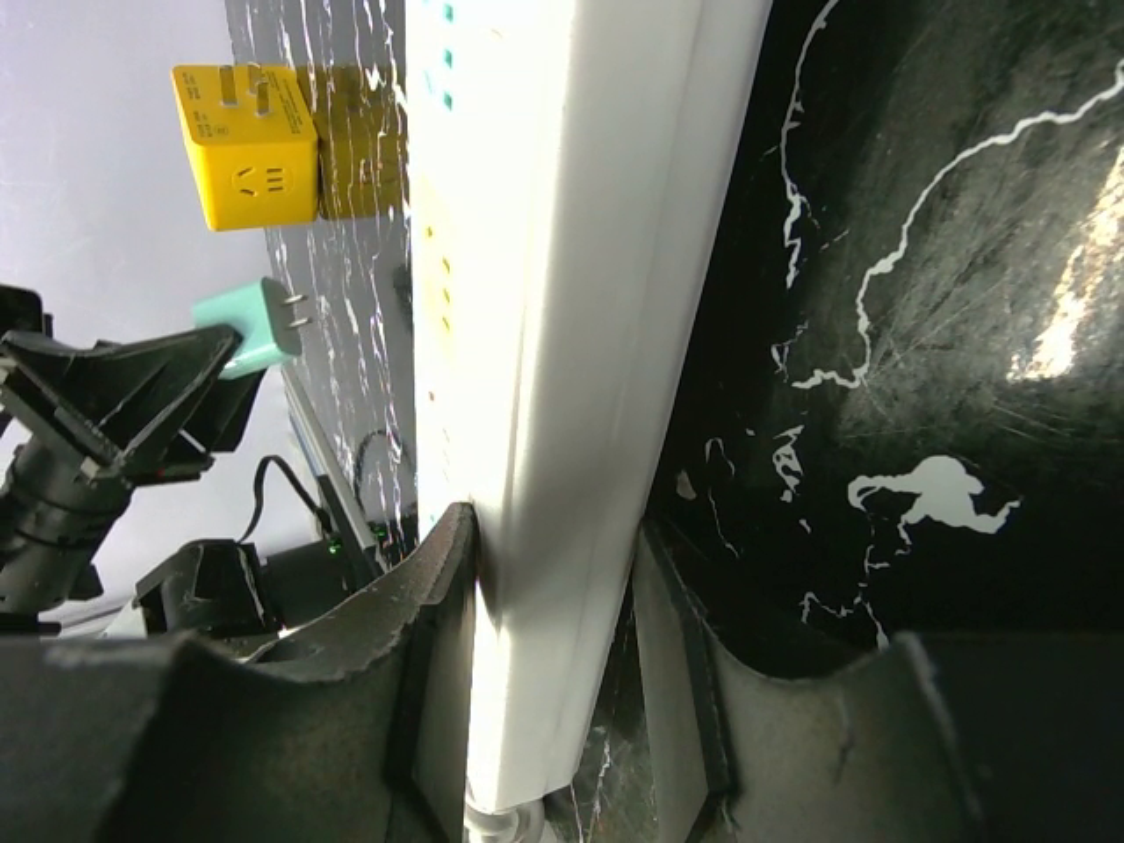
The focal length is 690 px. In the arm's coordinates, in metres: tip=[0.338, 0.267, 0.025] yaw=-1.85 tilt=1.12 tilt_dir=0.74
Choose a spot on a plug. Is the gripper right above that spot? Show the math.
Plug: at (248, 127)
Where the gripper would land: (632, 497)
Offset right in the image ≈ -0.290 m
Offset up in the image ≈ 0.090 m
Image right, in the arm's axes = (cos(yaw), sin(yaw)) = (cos(-1.85), sin(-1.85)) = (-0.276, -0.961)
Image up, in the arm's axes = (-sin(yaw), cos(yaw)) = (0.961, -0.276)
Move = offset right × image right + offset up × image up = -0.290 × (-0.276, -0.961) + 0.090 × (0.961, -0.276) = (0.167, 0.254) m
Target = tip + move = (0.338, 0.267) + (0.167, 0.254) = (0.505, 0.521) m
Distance to move = √(0.167² + 0.254²) = 0.304 m
Lined up (within 0.02 m)? 0.304 ≥ 0.02, so no
